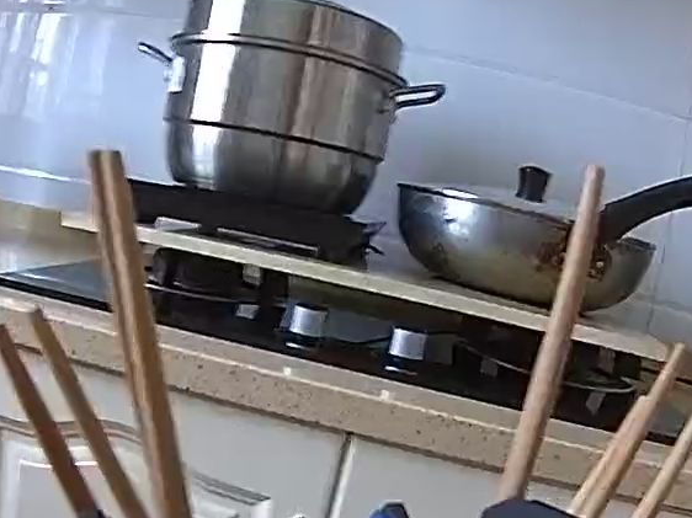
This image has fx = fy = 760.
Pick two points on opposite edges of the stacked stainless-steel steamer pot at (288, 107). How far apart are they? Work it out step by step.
Actual size ≈ 28.2 cm
Opposite edges: (180, 32), (377, 172)
Size in pixels = sqrt((377 - 180)^2 + (172 - 32)^2) = 242 px
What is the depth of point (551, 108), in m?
1.05
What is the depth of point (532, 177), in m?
0.81
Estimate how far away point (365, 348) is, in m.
0.75
